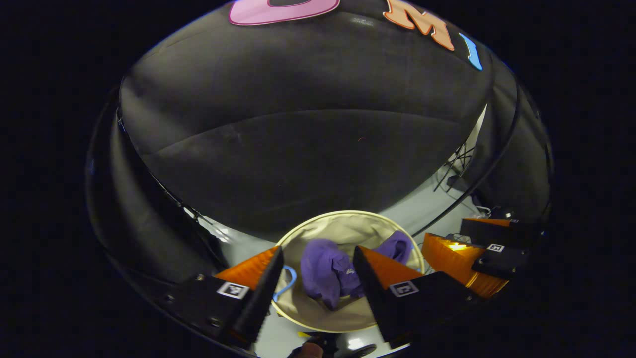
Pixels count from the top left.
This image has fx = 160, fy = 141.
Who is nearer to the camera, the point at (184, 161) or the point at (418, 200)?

The point at (184, 161).

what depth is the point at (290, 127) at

33.8 cm.

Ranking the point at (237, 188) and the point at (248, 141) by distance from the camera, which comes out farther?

The point at (237, 188).

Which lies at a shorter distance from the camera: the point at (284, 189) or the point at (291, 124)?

The point at (291, 124).

